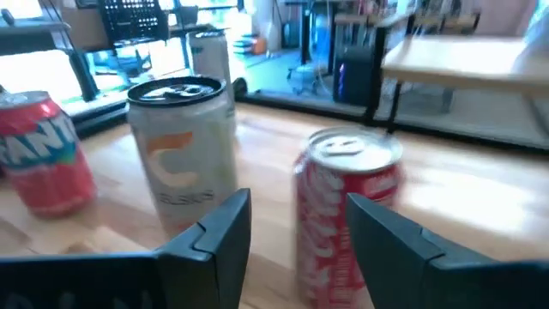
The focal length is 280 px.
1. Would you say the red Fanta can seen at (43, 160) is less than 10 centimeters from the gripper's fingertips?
no
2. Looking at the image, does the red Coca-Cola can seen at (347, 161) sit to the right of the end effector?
yes
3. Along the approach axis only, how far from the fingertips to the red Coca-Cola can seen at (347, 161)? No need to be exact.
4 centimeters
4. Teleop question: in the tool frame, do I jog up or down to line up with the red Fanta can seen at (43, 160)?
down
